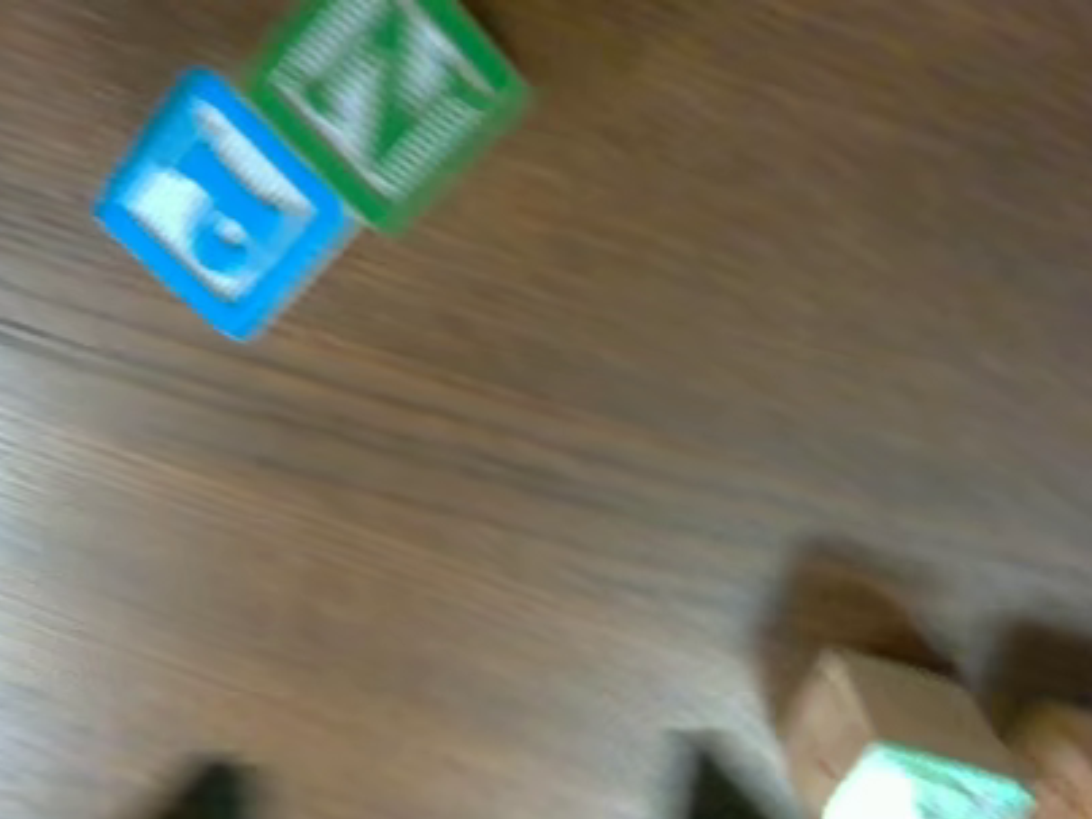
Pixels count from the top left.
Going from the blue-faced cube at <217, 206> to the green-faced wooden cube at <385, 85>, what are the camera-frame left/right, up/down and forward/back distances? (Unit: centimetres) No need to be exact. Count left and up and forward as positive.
(-3, 1, -1)
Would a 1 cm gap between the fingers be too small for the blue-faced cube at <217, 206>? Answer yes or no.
Yes.
